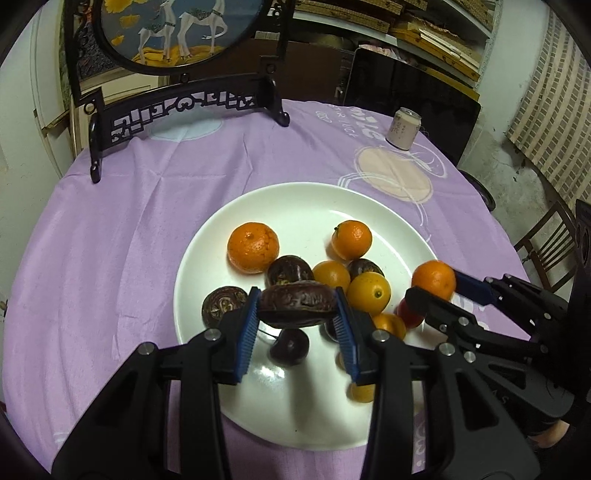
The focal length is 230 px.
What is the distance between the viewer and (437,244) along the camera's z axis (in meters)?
0.280

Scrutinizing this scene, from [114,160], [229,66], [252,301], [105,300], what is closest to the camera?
[252,301]

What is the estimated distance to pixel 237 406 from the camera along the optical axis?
0.114 m

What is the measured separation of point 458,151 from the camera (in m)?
1.218

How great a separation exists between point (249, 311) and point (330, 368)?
11.2 cm

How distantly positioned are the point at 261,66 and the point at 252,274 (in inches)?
15.89

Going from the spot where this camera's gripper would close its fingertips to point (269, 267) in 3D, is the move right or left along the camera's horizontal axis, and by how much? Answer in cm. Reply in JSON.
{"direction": "left", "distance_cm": 2.2}

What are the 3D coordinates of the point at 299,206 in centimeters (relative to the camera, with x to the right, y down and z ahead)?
(0.4, -3.0, 24.9)

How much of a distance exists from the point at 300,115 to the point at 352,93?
2.308ft

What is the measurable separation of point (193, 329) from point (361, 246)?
159mm

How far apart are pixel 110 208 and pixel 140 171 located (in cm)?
7.1

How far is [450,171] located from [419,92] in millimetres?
864

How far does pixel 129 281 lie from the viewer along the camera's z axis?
0.172m

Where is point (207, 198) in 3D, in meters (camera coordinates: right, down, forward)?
(-0.109, -0.044, 0.262)

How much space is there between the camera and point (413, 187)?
1.167 feet

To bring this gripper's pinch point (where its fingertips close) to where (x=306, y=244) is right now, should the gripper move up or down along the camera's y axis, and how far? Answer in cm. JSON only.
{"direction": "up", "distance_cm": 2.4}

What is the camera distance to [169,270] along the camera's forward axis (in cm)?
19.4

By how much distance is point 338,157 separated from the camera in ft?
1.219

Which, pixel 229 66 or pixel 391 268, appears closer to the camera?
pixel 391 268

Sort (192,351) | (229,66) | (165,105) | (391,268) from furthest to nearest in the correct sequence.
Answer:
(229,66)
(165,105)
(391,268)
(192,351)

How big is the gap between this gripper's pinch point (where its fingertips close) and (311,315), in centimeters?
3.6

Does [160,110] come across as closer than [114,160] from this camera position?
No

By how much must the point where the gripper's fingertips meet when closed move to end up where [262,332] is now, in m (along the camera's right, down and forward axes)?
(-0.026, 0.045, 0.040)

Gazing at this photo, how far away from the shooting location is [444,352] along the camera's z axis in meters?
0.061

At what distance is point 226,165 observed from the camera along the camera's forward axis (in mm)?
309

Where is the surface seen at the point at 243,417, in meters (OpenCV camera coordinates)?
(-0.033, 0.117, 0.107)

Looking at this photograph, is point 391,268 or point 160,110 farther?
point 160,110
